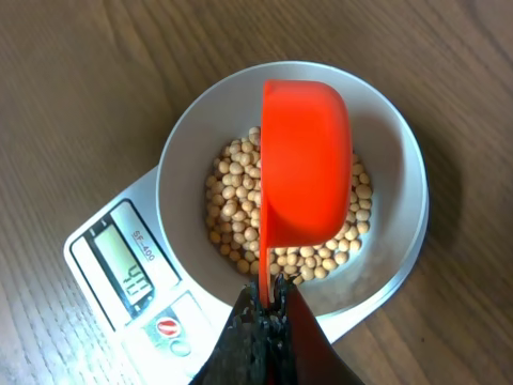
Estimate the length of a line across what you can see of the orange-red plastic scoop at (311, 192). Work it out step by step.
Physical size ≈ 2.7 cm
Edge pixels: (261, 192), (349, 193)
Size in the image = sqrt((349 - 261)^2 + (193 - 192)^2) = 88 px
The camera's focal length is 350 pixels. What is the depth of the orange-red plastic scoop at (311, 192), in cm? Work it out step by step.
Distance = focal length * physical size / size in the image = 350 * 2.7 / 88 = 10.7 cm
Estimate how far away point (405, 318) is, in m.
0.21
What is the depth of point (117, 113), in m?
0.27
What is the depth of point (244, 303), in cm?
8.8
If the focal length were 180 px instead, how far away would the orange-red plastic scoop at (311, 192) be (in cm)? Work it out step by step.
Distance = focal length * physical size / size in the image = 180 * 2.7 / 88 = 5.5 cm
